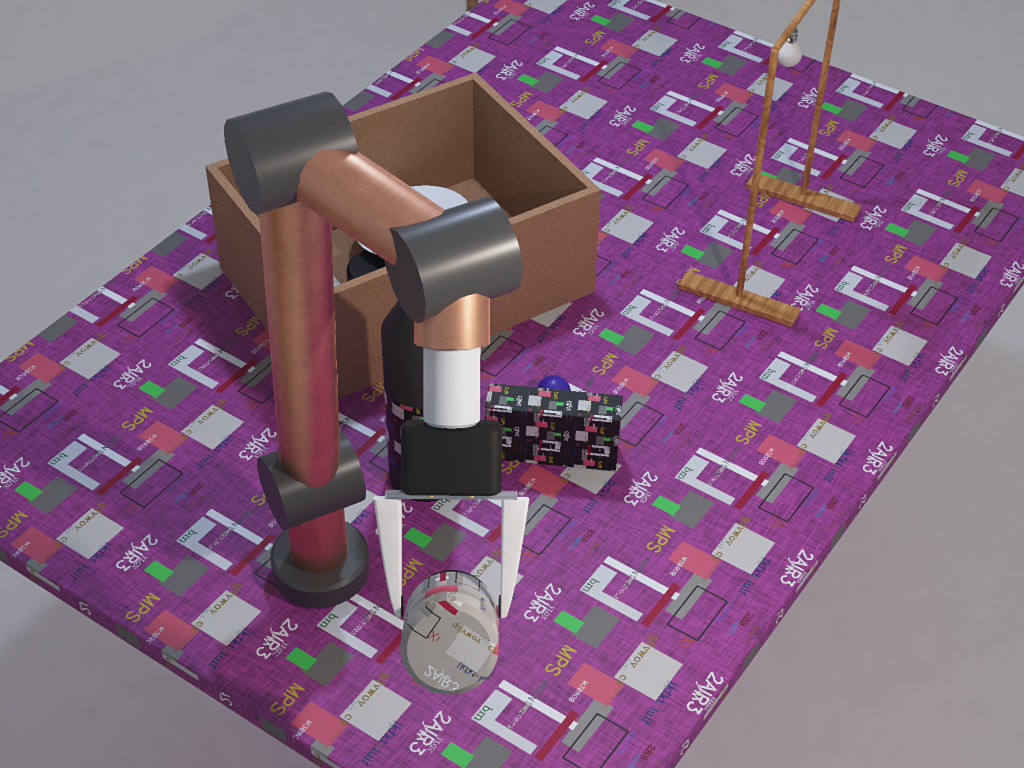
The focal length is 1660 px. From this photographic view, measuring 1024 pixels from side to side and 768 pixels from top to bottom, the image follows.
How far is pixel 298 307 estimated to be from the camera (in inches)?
58.77

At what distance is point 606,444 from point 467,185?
56.8cm

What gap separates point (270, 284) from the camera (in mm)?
1485

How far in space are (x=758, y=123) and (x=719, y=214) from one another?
229 mm

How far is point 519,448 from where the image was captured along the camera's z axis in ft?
6.396

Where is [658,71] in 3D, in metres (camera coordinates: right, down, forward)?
(0.226, -0.481, 2.551)

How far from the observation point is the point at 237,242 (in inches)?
82.43

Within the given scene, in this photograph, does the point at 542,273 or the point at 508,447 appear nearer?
the point at 508,447

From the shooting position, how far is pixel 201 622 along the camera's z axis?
5.884 ft

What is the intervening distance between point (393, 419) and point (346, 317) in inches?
6.86

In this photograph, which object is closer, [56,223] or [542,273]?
[542,273]

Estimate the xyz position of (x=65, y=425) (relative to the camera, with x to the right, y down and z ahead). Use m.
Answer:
(-0.539, 0.050, 2.000)

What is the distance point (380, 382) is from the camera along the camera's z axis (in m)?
2.059

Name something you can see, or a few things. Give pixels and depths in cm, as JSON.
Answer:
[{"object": "bulb", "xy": [790, 51], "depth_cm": 195.6}, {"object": "box", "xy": [556, 426], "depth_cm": 191.6}]

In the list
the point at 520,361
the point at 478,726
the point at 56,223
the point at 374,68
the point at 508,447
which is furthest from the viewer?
the point at 374,68

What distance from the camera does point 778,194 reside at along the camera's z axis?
7.621 ft

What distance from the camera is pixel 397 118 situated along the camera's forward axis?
220.2cm

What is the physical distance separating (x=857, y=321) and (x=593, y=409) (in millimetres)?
444
